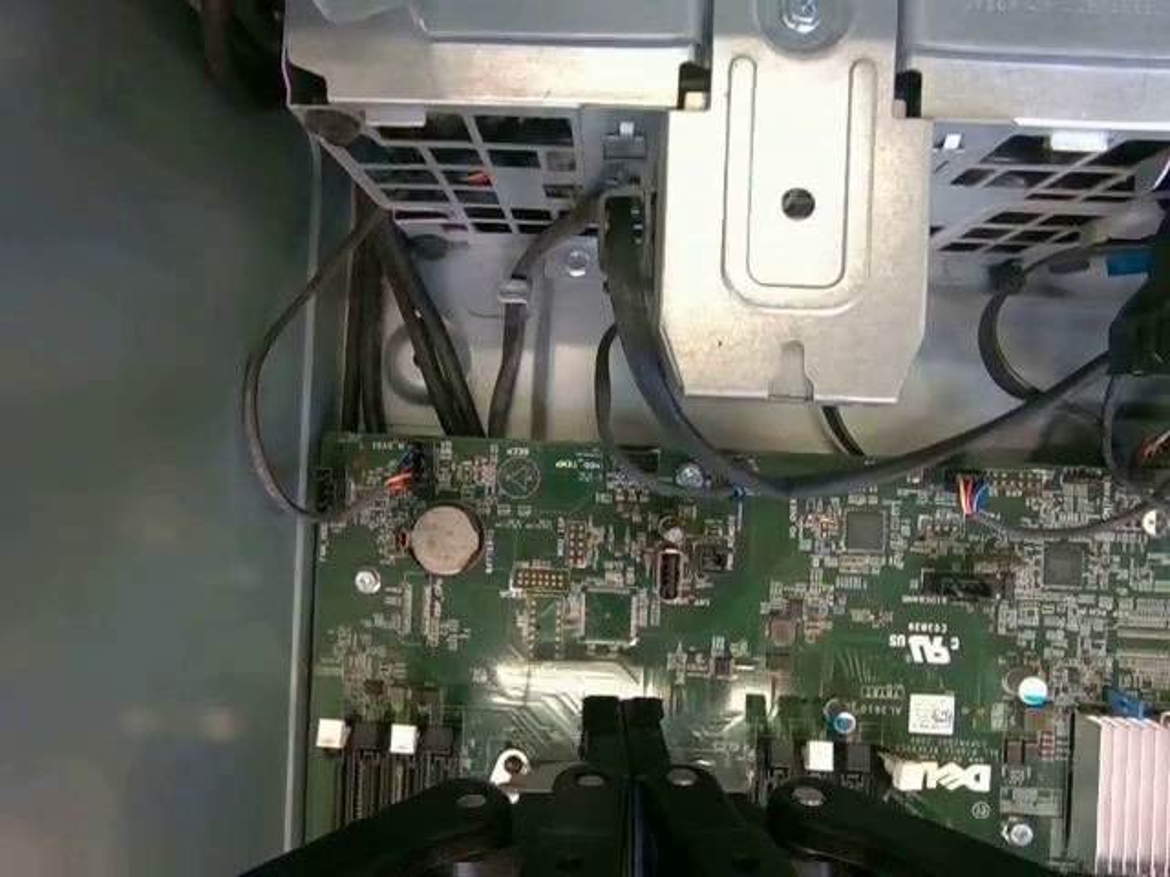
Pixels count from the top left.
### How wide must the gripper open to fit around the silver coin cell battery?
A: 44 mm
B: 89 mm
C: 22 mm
C

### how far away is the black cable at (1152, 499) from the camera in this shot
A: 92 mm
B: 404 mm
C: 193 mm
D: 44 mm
C

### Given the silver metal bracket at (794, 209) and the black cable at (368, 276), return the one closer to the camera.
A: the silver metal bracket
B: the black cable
A

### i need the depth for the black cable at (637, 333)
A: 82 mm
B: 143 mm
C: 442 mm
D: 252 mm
B

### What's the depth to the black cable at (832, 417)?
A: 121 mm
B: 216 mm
B

